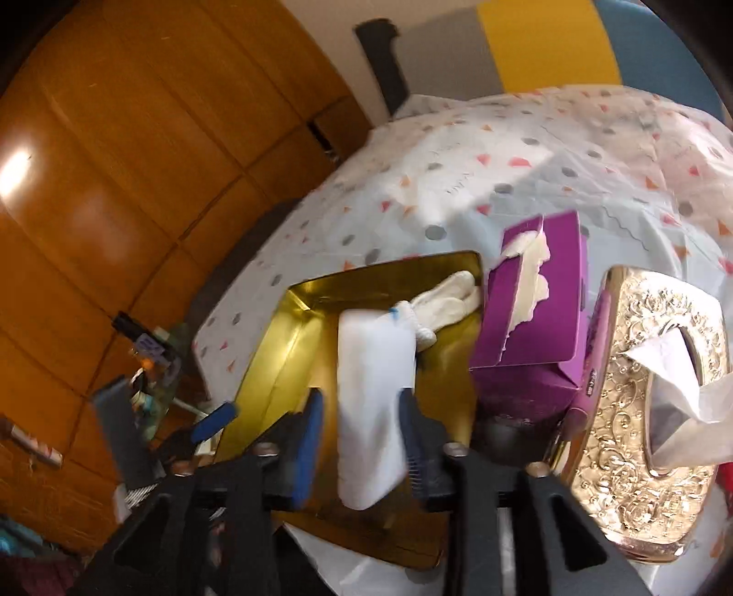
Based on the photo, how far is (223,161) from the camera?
896 mm

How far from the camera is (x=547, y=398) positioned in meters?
0.119

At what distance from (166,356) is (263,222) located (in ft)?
1.813

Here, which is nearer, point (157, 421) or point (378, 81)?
point (157, 421)

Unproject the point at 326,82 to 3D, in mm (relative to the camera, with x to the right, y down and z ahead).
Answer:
(-169, -1217, 1051)

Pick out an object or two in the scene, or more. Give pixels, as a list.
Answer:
- white pack (374, 404)

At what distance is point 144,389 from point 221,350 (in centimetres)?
46.4

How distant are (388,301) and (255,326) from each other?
0.279 m

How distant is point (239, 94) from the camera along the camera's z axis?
819 mm

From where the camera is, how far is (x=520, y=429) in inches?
7.38

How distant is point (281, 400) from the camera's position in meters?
0.354

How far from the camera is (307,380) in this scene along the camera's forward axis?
0.351 metres

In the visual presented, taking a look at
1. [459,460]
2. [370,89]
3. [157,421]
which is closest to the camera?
[459,460]

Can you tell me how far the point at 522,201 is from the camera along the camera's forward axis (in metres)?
0.326

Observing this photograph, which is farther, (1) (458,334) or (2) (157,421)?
(2) (157,421)

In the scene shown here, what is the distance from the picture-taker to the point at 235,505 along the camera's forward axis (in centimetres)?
5.4

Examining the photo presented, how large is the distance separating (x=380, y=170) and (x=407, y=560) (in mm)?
645

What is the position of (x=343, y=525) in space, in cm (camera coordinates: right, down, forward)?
(-1.5, 19.4, 21.5)
